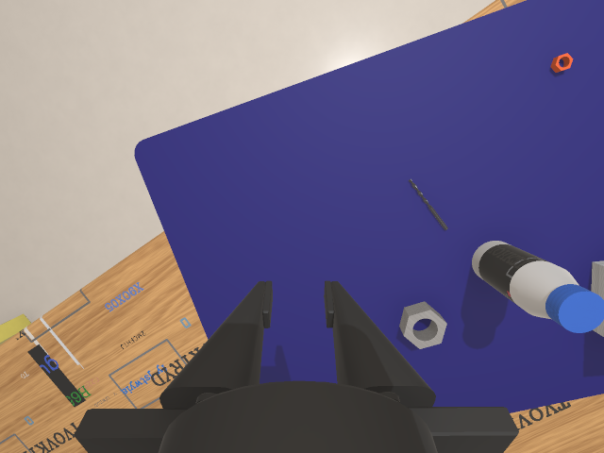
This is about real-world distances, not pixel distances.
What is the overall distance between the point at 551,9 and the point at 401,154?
0.173 m

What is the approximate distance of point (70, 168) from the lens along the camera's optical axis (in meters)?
1.106

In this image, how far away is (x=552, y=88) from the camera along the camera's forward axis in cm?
29.2

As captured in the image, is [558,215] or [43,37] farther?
[43,37]

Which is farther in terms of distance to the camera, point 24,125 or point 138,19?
point 24,125

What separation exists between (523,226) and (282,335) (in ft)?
0.894

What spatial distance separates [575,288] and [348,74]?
24.7 cm

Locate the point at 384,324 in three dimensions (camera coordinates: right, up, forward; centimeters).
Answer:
(8.9, -10.6, 34.8)

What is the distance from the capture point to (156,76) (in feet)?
3.370

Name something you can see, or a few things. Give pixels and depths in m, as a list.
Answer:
- bottle (538, 286): 0.236 m
- nut (427, 333): 0.336 m

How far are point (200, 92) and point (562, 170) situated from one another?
0.995 metres

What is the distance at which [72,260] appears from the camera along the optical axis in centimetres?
117.4

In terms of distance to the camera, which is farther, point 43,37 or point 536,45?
point 43,37

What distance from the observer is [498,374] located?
0.350 m

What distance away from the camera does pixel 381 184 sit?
31.9 centimetres

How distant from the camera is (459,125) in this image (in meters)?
0.304

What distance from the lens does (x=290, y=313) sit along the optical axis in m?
0.353

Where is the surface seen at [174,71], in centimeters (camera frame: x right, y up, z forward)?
(-40.6, 49.3, 102.0)
